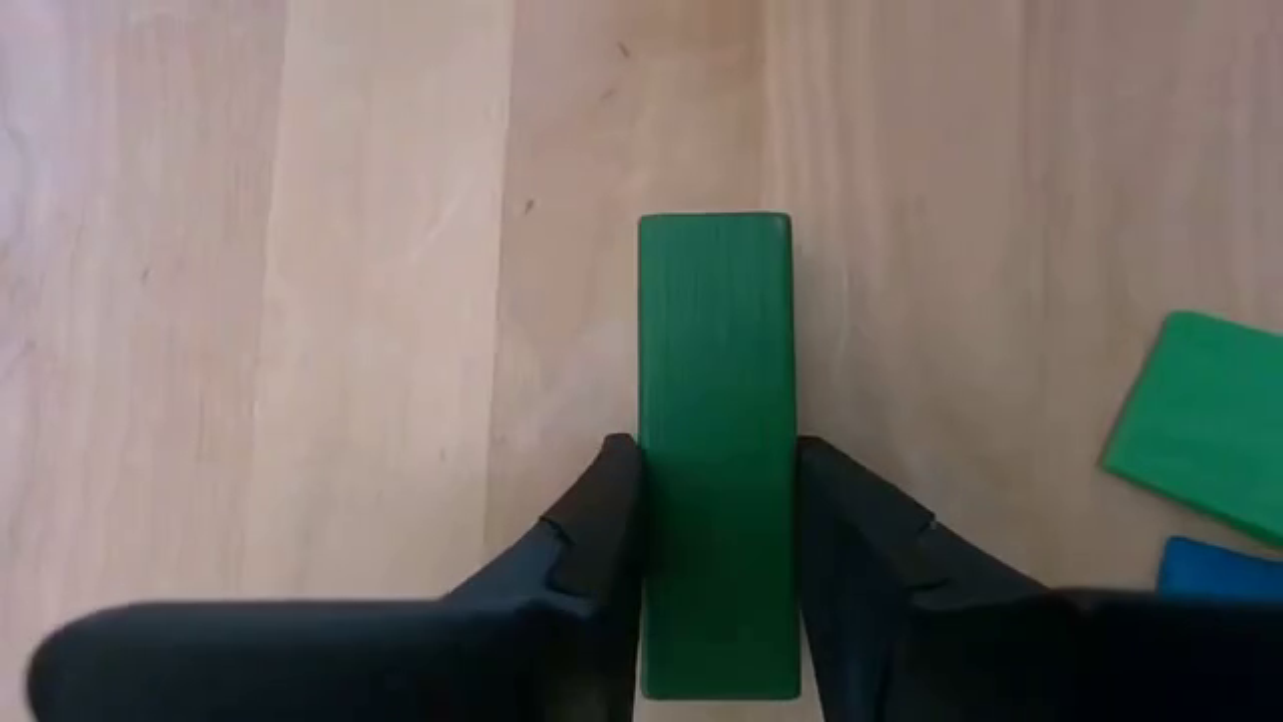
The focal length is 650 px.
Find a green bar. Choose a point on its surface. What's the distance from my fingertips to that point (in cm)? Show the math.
Where the fingertips would meet: at (706, 482), depth: about 11.0 cm
Green bar: at (714, 259), depth: about 9.9 cm
Ahead = object depth - fingertip depth = 9.9 - 11.0 = -1.1 cm
Right of the fingertips: about 0.0 cm
Down from the fingertips: about -3.6 cm
Total distance = sqrt(ahead^2 + right^2 + down^2) = sqrt((-1.1)^2 + 0.0^2 + (-3.6)^2) = 3.8 cm
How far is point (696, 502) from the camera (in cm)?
9.5
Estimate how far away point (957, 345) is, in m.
0.109
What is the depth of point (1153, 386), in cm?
10.4
